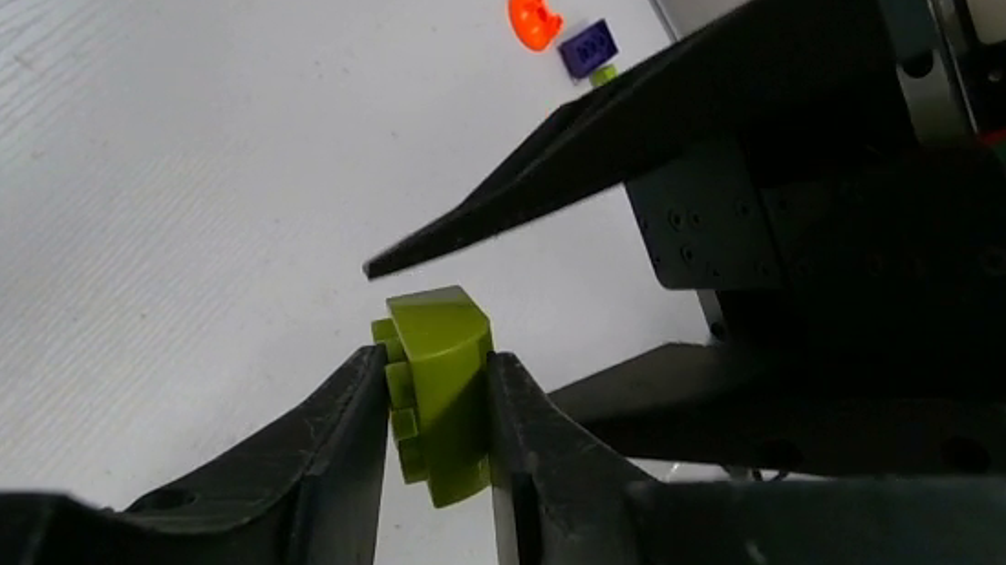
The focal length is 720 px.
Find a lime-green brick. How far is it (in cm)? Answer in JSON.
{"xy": [439, 395], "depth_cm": 13.8}
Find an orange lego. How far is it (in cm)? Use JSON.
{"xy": [533, 17], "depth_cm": 52.4}
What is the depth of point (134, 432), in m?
0.288
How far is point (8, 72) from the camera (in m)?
0.273
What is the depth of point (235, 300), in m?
0.328
